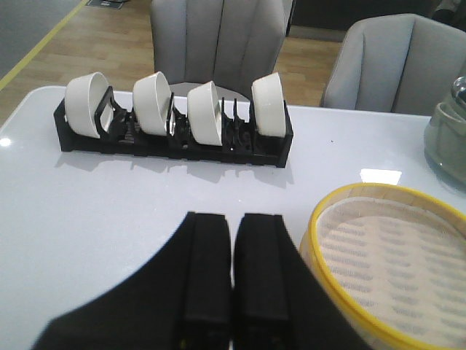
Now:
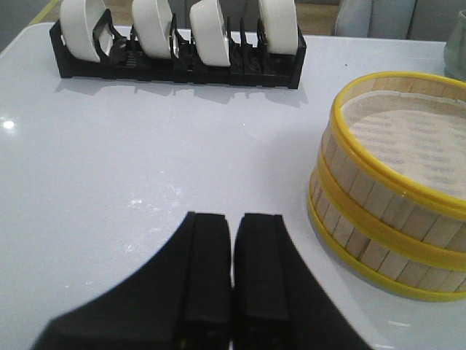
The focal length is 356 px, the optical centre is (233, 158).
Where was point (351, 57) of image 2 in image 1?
[337, 131]
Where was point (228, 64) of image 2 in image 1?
[220, 144]
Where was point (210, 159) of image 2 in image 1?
hidden
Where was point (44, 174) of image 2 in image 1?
[40, 262]
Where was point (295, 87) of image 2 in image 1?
[283, 166]
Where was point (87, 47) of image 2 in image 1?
[87, 125]
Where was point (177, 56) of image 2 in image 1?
[172, 133]
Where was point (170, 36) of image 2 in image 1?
[167, 115]
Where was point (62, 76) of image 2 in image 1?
[62, 150]
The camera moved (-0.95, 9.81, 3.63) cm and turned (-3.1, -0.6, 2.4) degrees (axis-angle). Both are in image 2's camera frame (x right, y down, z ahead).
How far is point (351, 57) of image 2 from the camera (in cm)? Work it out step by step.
Same point in image 1: (337, 131)
Lens distortion: small
Without the rotation = (337, 131) rotated by (3.1, 0.6, -2.4) degrees = (340, 107)
Parallax in y = 107 - 57 = 50 px
Pixels from centre = 107 - 158 = -51 px
Depth = (focal length · move down - pixels from centre · move ahead) / parallax = (356 · 9.81 - (-51) · 3.63) / 50 = (3492.36 - (-185.13)) / 50 = 3677.49 / 50 = 73.5 cm
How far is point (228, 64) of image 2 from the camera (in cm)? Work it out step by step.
Same point in image 1: (220, 144)
Lens distortion: small
Without the rotation = (220, 144) rotated by (3.1, 0.6, -2.4) degrees = (223, 125)
Parallax in y = 125 - 64 = 61 px
Pixels from centre = 125 - 158 = -33 px
Depth = (focal length · move down - pixels from centre · move ahead) / parallax = (356 · 9.81 - (-33) · 3.63) / 61 = (3492.36 - (-119.79)) / 61 = 3612.15 / 61 = 59.2 cm
